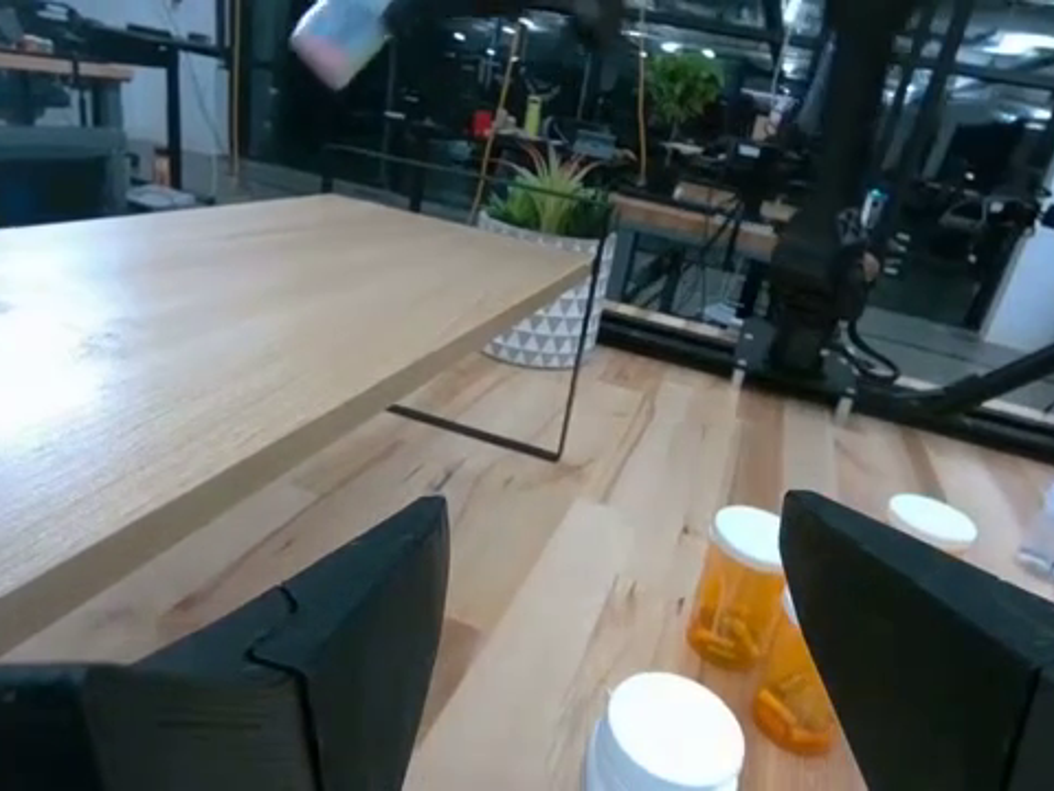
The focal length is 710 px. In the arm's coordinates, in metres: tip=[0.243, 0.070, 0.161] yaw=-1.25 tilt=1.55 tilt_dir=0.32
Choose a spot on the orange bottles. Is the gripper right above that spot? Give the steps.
Orange bottles: at (741, 594)
Spot straight below the gripper: (577, 678)
Offset right in the picture ~ 0.102 m
Offset up in the picture ~ 0.176 m
Picture right, in the arm's axes = (cos(yaw), sin(yaw)) = (cos(-1.25), sin(-1.25)) = (0.315, -0.949)
Picture up, in the arm's axes = (-sin(yaw), cos(yaw)) = (0.949, 0.315)
Move = offset right * picture right + offset up * picture up = 0.102 * (0.315, -0.949) + 0.176 * (0.949, 0.315) = (0.199, -0.041) m
New position = tip + move = (0.243, 0.070) + (0.199, -0.041) = (0.442, 0.029) m
Distance to move = sqrt(0.199**2 + (-0.041)**2) = 0.203 m
Lined up (within 0.02 m)? 0.203 >= 0.02, so no
